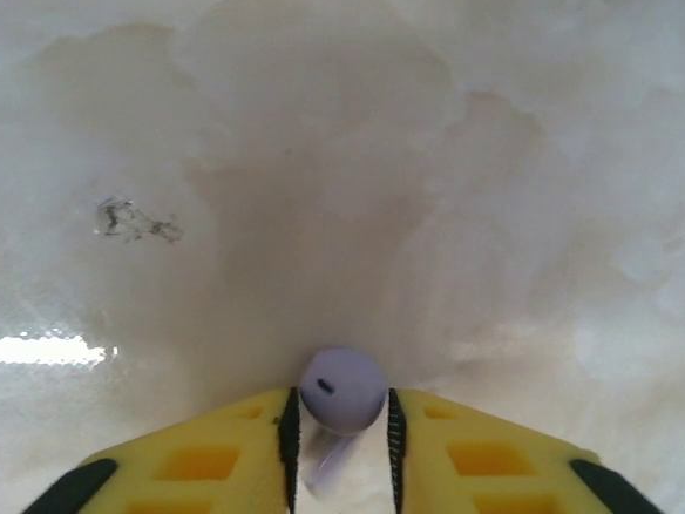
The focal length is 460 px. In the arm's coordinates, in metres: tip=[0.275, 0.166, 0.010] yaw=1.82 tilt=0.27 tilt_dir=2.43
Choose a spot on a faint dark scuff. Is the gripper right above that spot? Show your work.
Faint dark scuff: pixel (130, 221)
Spot straight below the gripper: (344, 411)
Error right in the image ≈ -0.036 m
Error up in the image ≈ 0.042 m
Image right, in the arm's axes = (cos(yaw), sin(yaw)) = (cos(1.82), sin(1.82)) = (-0.247, 0.969)
Image up, in the arm's axes = (-sin(yaw), cos(yaw)) = (-0.969, -0.247)
Move = error right * image right + error up * image up = -0.036 * (-0.247, 0.969) + 0.042 * (-0.969, -0.247) = (-0.032, -0.045) m
Goal = tip + move = (0.275, 0.166) + (-0.032, -0.045) = (0.243, 0.121) m
Length of the move = sqrt((-0.032)^2 + (-0.045)^2) = 0.055 m
Lined up (within 0.02 m)? 0.055 >= 0.02, so no
